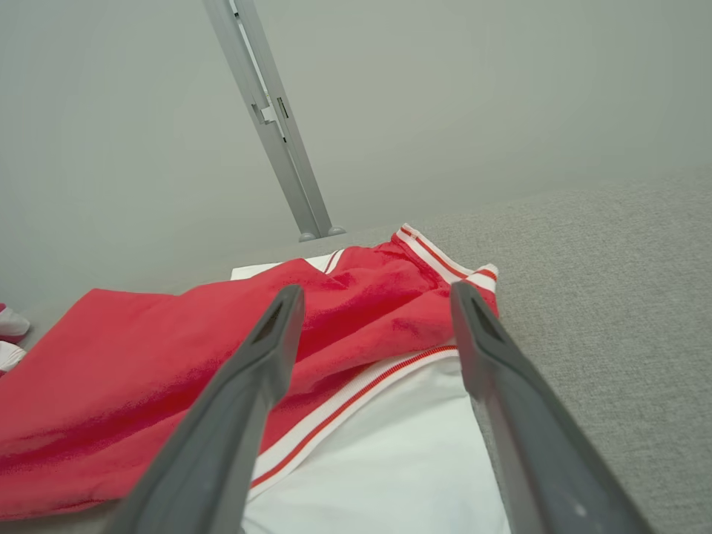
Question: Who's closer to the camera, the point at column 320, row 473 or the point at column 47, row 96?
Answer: The point at column 320, row 473 is in front.

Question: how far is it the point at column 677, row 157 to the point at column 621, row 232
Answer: Just about 47.9 cm.

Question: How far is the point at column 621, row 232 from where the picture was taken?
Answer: 28.8 cm, roughly.

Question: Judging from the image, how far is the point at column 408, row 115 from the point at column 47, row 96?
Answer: approx 67.8 cm

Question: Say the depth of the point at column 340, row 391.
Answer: Looks like 20.7 cm.

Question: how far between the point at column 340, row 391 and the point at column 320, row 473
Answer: It's about 4.1 cm.

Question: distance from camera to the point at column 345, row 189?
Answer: The depth is 71.3 cm.

